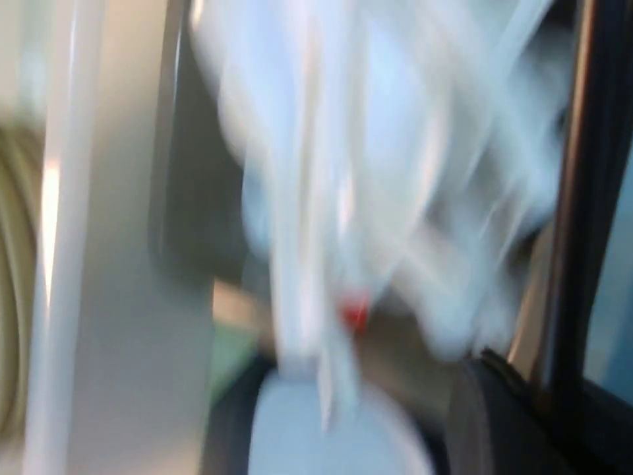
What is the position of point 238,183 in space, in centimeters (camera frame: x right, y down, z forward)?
(-4.8, -3.3, 36.4)

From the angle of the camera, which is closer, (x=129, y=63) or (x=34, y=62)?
(x=129, y=63)

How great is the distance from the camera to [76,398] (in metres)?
0.343

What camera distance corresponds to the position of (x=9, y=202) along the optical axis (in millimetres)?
340

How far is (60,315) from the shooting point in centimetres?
31.7

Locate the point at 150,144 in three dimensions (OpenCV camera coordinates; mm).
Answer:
(-100, -56, 360)

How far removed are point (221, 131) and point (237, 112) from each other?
0.254 feet

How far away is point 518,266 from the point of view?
218 mm

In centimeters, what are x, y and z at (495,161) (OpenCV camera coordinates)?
(5.8, -2.5, 19.9)

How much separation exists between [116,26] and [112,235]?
0.116m

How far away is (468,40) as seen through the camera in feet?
0.693

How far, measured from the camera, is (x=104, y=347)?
1.171 ft

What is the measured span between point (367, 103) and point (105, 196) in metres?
0.178

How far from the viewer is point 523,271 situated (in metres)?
0.216

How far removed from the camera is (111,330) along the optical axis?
14.13 inches

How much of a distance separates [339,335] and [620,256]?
0.106m

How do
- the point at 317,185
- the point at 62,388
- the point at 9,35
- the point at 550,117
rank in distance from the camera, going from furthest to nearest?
the point at 9,35 → the point at 62,388 → the point at 317,185 → the point at 550,117

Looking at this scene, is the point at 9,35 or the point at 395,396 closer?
the point at 395,396

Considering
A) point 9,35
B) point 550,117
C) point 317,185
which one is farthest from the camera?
point 9,35

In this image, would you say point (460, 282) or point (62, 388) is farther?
point (62, 388)

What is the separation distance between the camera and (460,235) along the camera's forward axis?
0.713 feet

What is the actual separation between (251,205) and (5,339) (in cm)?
15.7

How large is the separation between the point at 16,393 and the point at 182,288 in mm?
120
